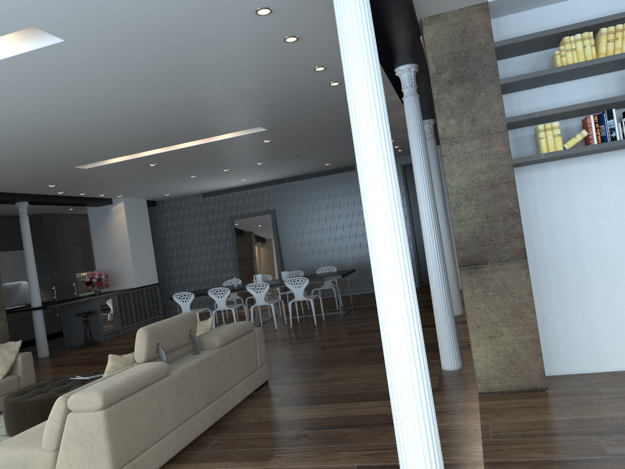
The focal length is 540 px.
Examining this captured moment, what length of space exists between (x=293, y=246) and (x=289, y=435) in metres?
9.22

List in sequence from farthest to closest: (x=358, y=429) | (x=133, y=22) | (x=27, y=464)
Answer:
(x=358, y=429)
(x=133, y=22)
(x=27, y=464)

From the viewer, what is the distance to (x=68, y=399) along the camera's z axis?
3.24 meters

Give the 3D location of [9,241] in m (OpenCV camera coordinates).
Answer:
(-6.94, 0.16, 12.39)

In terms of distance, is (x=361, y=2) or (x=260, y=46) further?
(x=260, y=46)

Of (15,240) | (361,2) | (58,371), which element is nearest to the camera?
(361,2)

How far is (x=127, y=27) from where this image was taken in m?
3.65

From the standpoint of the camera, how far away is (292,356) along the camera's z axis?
6.77 m

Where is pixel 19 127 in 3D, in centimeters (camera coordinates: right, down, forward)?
(-303, -110, 561)

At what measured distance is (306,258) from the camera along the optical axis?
42.8ft

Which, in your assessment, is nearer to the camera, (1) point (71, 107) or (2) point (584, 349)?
(2) point (584, 349)

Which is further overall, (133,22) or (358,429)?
(358,429)

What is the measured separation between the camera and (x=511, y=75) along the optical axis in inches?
176

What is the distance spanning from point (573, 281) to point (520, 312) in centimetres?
63

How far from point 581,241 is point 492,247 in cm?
81

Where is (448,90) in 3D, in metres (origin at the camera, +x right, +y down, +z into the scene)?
(1.07, -1.13, 4.23)

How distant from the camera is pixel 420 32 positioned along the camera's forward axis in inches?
180

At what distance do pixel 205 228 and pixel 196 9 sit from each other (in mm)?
10481

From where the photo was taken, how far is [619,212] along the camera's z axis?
4.29 meters

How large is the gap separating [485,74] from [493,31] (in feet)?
2.00

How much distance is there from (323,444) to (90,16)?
319 cm

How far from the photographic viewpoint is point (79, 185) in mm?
9781

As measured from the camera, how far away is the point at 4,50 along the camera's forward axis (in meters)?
3.85
